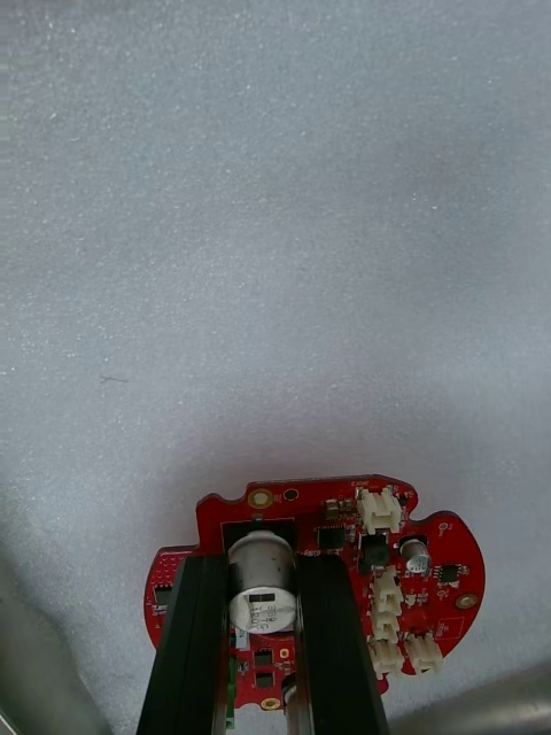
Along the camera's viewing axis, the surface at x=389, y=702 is 6.5 inches out.
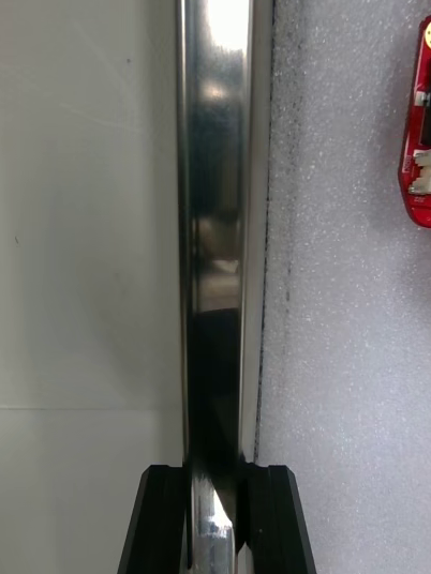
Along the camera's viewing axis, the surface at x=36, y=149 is 3.7 inches out.
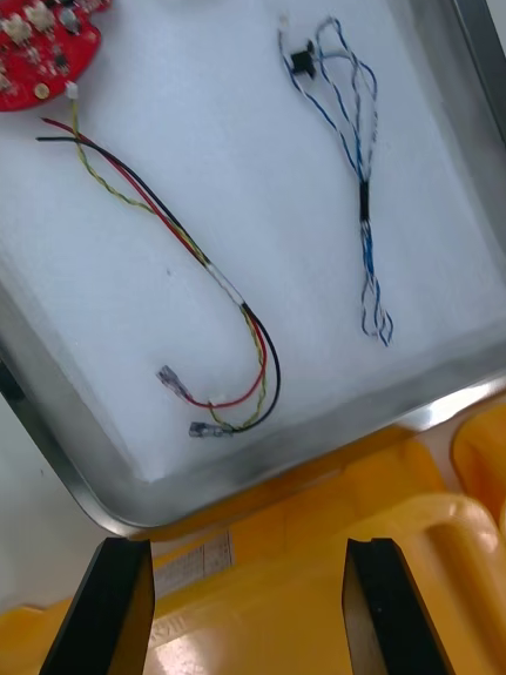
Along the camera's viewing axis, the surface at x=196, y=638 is 11.4 inches out.
